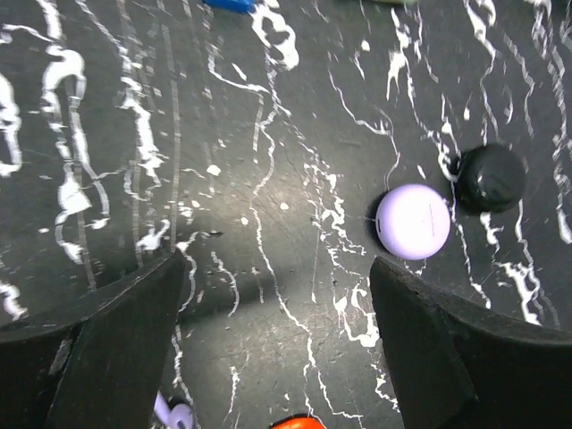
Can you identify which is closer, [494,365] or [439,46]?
[494,365]

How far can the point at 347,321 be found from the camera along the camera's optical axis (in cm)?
22.8

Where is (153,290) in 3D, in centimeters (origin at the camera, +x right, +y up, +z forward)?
(-4.1, -2.4, 11.3)

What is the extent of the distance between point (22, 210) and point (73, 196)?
0.088ft

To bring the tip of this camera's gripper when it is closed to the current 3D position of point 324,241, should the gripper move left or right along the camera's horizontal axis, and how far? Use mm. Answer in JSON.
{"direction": "right", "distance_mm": 31}

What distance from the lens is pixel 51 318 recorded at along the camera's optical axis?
3.10 inches

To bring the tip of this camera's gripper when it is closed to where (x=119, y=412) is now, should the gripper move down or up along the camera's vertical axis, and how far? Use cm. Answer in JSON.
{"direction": "down", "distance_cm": 3.2}

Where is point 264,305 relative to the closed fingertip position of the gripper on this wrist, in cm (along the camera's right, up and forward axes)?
(-0.7, -3.6, 6.7)

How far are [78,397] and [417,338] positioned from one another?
83 millimetres

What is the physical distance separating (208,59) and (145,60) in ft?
0.12

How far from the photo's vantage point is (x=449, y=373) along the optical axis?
0.08 metres

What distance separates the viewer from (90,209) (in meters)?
0.20

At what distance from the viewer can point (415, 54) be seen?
24.9 cm

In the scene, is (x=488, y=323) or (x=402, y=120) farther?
(x=402, y=120)

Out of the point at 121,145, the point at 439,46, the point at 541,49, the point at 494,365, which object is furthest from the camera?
the point at 541,49

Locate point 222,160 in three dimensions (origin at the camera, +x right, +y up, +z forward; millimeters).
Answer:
(-35, 34, 215)

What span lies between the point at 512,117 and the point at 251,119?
0.20 m

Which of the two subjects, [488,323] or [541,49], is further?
[541,49]

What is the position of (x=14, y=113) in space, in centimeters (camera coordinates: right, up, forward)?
(-14.6, 5.7, 19.1)

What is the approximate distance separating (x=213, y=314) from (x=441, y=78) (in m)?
0.23

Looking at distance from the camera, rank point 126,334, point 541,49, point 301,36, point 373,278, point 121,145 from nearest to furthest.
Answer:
1. point 126,334
2. point 373,278
3. point 121,145
4. point 301,36
5. point 541,49

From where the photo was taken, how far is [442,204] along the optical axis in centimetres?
22.7

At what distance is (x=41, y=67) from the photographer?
19.5 centimetres

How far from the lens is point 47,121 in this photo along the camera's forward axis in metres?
0.19

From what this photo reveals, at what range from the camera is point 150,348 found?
11.1 centimetres

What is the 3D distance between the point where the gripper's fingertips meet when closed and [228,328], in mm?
83

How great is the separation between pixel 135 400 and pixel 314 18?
0.24 meters
